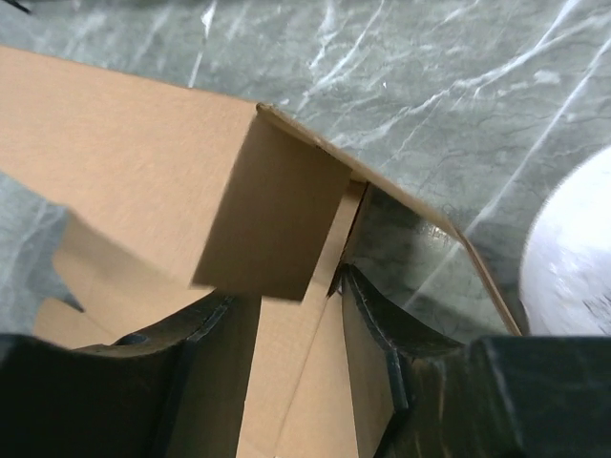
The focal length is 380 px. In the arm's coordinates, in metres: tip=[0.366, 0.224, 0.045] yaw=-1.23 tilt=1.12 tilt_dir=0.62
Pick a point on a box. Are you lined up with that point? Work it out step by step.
Box: at (196, 191)
Where the gripper would land if lowered vertically: (299, 273)
Offset right in the image ≈ 0.007 m (as if seen from straight overhead; perspective puts the point's pixel left of the landing spot)
Offset up in the image ≈ 0.018 m
Image right, in the arm's axes = (cos(yaw), sin(yaw)) = (cos(-1.23), sin(-1.23)) = (0.334, -0.942)
Image up, in the arm's axes = (-sin(yaw), cos(yaw)) = (0.942, 0.334)
Move = offset right × image right + offset up × image up = 0.007 × (0.334, -0.942) + 0.018 × (0.942, 0.334) = (0.019, -0.001) m
Target = tip + move = (0.366, 0.224) + (0.019, -0.001) = (0.385, 0.223) m
Length of the move = √(0.019² + (-0.001)²) = 0.019 m
Lined up (within 0.02 m)? 0.019 < 0.02, so yes
